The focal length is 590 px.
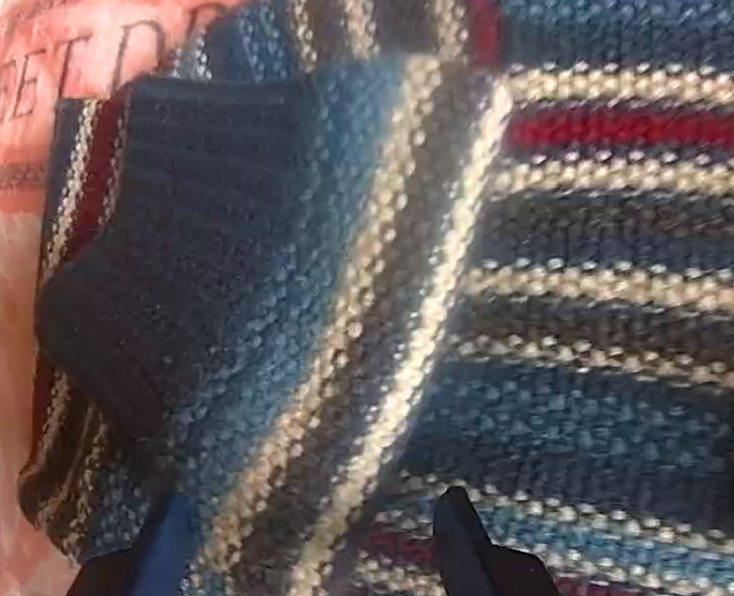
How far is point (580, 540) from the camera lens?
10.9cm

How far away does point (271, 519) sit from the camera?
0.413 ft

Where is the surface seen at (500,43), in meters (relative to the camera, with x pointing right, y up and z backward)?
(0.033, 0.061, -0.130)

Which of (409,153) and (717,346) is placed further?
(409,153)

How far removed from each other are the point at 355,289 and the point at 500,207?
0.037m

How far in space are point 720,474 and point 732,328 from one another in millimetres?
28

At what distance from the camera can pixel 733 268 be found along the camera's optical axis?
4.01 inches

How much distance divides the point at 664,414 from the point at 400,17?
114mm

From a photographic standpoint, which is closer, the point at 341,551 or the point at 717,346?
the point at 717,346

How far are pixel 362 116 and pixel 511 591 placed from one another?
10.1cm

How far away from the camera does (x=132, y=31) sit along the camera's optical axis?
221 mm

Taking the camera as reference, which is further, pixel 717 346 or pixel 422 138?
pixel 422 138

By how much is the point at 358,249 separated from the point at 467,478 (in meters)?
0.055

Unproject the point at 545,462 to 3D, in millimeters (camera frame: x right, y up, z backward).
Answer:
(38, -33, -115)

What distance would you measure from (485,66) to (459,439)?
0.283 feet

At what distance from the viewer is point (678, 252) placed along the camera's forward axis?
0.108m

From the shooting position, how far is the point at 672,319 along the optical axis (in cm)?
10.7

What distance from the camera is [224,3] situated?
7.66 inches

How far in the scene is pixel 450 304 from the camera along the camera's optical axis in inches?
4.99

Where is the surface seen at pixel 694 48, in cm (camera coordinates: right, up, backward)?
(7.3, 5.6, -10.8)

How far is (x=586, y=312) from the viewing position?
4.57 inches
